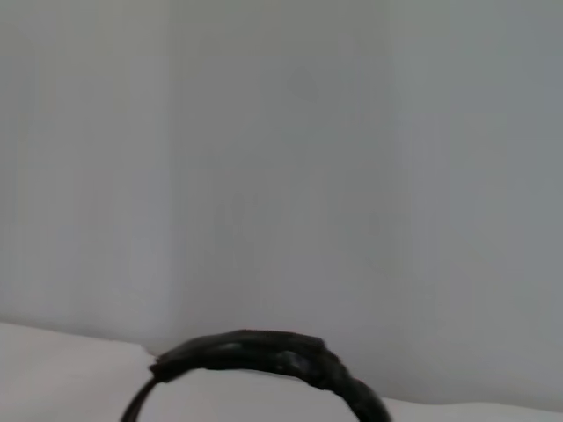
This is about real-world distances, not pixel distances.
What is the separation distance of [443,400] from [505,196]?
0.195 meters

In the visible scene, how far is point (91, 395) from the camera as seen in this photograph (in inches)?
20.14

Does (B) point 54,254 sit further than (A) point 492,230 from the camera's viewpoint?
Yes

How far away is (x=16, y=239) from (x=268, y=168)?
41.8cm

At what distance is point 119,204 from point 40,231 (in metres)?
0.151

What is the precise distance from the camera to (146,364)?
1.907 feet

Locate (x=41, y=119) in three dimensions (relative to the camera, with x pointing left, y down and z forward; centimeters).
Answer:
(31.6, -12.0, 69.2)

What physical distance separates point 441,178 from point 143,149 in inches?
13.44

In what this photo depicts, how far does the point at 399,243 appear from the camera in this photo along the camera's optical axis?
19.49 inches

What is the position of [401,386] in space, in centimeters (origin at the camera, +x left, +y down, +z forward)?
(-10.8, 16.6, 51.0)

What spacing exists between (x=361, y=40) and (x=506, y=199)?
18.9cm

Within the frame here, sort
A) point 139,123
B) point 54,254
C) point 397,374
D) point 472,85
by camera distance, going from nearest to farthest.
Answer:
point 472,85
point 397,374
point 139,123
point 54,254

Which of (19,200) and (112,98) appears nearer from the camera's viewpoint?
(112,98)

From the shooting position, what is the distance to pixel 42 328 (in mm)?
745

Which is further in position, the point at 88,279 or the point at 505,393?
the point at 88,279

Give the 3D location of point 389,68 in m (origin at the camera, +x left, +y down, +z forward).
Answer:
(-0.091, -0.129, 0.477)

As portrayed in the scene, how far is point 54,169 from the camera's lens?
2.279 feet

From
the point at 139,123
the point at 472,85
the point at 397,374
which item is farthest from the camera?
the point at 139,123

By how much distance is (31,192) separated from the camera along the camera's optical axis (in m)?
0.722

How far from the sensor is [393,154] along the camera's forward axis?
1.596ft

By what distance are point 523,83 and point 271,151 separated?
239 millimetres

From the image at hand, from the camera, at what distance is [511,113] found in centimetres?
43.8

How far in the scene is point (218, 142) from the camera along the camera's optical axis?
1.878ft
